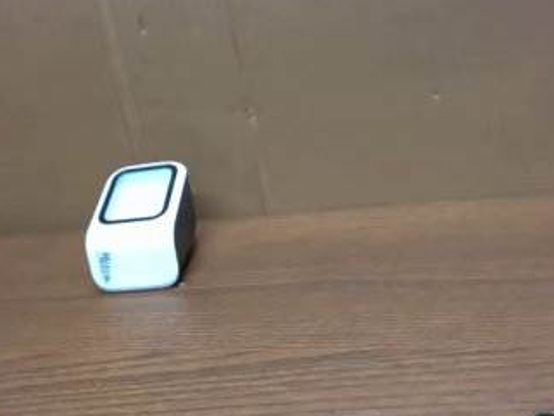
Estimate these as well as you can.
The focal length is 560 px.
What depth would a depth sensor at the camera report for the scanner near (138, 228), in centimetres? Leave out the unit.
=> 51.4
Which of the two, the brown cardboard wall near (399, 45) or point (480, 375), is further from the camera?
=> brown cardboard wall near (399, 45)
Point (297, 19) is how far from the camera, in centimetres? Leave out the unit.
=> 56.5
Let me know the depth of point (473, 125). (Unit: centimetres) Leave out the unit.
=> 57.3
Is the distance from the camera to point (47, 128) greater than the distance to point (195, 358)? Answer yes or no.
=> Yes.
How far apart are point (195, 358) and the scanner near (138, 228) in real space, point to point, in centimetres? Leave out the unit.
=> 15.0
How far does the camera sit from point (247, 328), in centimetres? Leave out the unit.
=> 44.3
